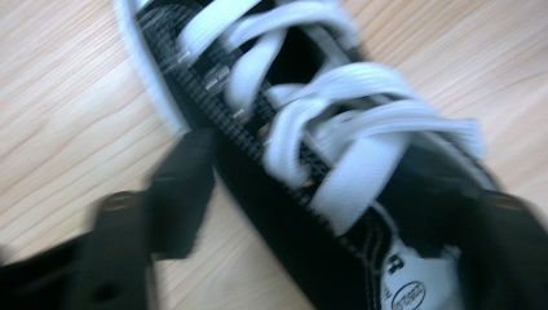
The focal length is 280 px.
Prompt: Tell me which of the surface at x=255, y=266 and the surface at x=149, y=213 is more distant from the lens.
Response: Depth comparison of the surface at x=255, y=266 and the surface at x=149, y=213: the farther is the surface at x=255, y=266.

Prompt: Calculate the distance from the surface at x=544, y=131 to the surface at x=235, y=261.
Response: As the crow flies, the surface at x=544, y=131 to the surface at x=235, y=261 is 18.1 centimetres.

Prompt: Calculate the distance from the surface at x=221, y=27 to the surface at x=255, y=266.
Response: Going straight from the surface at x=221, y=27 to the surface at x=255, y=266 covers 12.2 centimetres.

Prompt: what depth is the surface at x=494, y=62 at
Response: The estimated depth of the surface at x=494, y=62 from the camera is 14.6 centimetres.

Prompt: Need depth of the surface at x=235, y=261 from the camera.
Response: The surface at x=235, y=261 appears at a camera distance of 15.5 centimetres.

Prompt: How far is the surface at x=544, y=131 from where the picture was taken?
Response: The surface at x=544, y=131 is at a depth of 14.9 centimetres.

